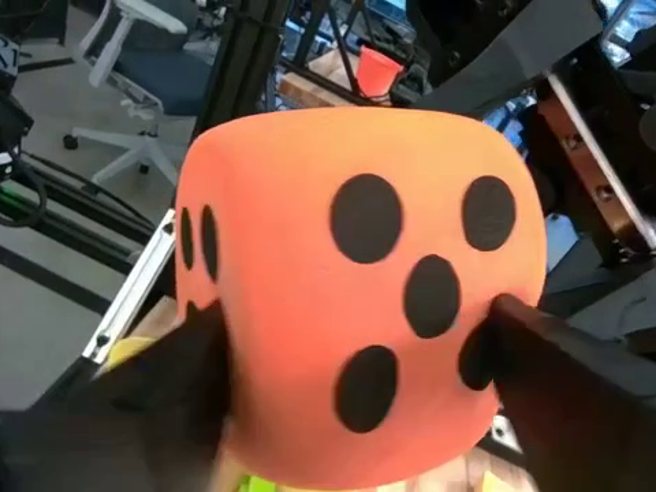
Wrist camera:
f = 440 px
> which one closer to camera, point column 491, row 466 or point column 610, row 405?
point column 610, row 405
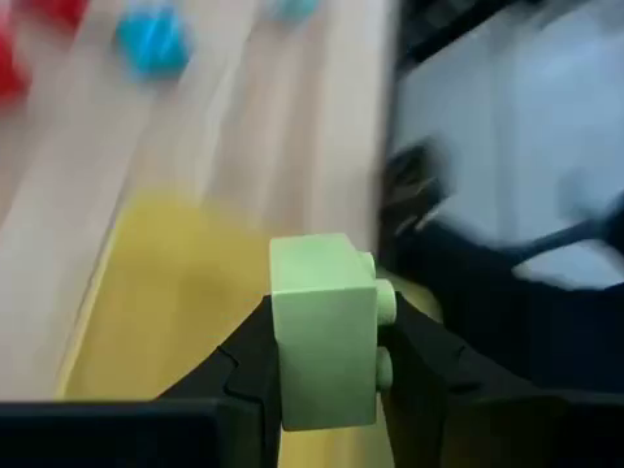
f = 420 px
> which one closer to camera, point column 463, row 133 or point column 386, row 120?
point column 386, row 120
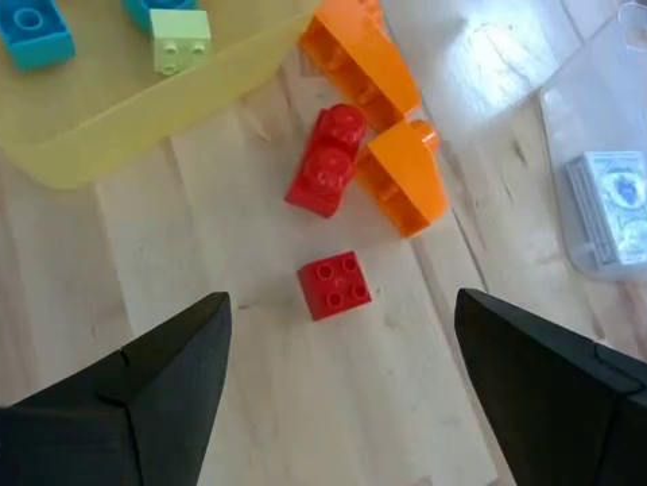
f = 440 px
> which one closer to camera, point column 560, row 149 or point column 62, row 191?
point column 62, row 191
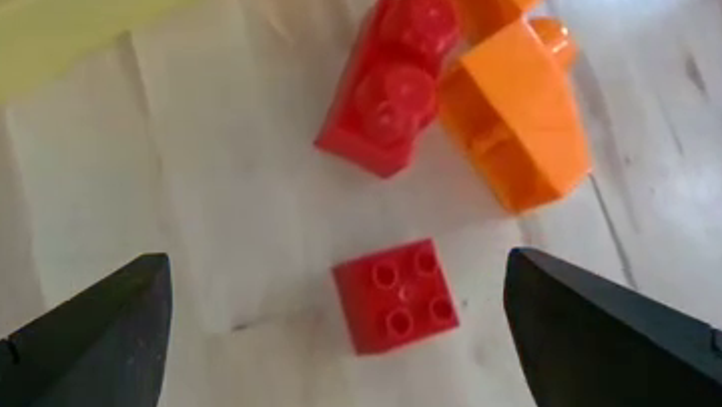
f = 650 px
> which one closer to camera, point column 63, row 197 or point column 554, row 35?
point column 63, row 197
